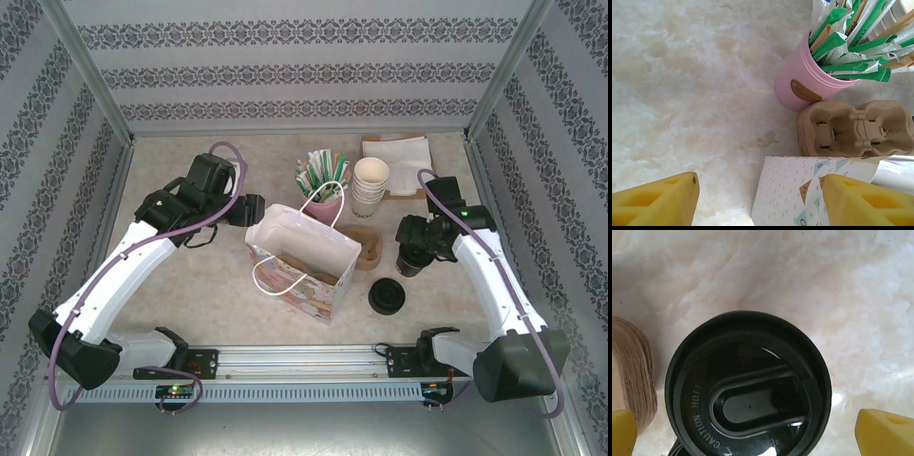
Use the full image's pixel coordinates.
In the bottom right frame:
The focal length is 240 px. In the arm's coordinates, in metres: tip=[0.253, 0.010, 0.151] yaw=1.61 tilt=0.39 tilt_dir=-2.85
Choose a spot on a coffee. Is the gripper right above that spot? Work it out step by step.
Coffee: pixel (747, 404)
Where the gripper would land: (750, 402)
Gap right in the picture ~ -0.001 m
Gap up in the picture ~ -0.001 m
Picture right, in the arm's axes = (cos(yaw), sin(yaw)) = (cos(1.61), sin(1.61)) = (-0.039, 0.999)
Picture up, in the arm's axes = (-sin(yaw), cos(yaw)) = (-0.999, -0.039)
Move = gap right * picture right + gap up * picture up = -0.001 * (-0.039, 0.999) + (-0.001) * (-0.999, -0.039) = (0.001, -0.001) m
New position = tip + move = (0.253, 0.010) + (0.001, -0.001) = (0.254, 0.009) m
Length of the move = sqrt(0.001**2 + (-0.001)**2) = 0.001 m
Lined up (within 0.02 m)? 0.001 < 0.02, so yes
